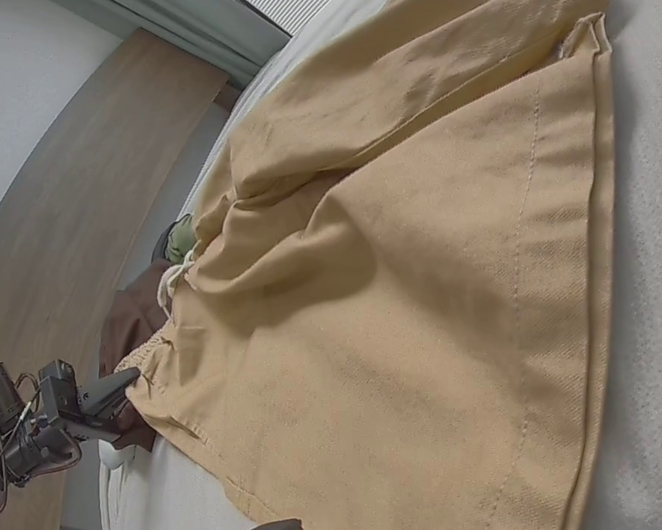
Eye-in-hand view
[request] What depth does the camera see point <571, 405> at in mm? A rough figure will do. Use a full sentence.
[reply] The camera sees point <571, 405> at a depth of 75 millimetres.
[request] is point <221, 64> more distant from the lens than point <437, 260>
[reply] Yes.
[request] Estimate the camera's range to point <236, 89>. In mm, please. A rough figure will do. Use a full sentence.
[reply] By my estimate, point <236, 89> is 1479 millimetres from the camera.
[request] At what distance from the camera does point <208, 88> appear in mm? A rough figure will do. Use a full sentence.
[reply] Along the camera's viewing axis, point <208, 88> is 1393 millimetres out.
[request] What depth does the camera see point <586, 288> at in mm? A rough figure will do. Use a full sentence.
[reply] The range from the camera to point <586, 288> is 79 millimetres.
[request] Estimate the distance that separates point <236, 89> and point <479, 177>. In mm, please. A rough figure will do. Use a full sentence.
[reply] A straight line from point <236, 89> to point <479, 177> would be 1551 millimetres long.
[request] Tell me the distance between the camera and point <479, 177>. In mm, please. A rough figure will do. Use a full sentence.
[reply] Point <479, 177> is at a depth of 119 millimetres.
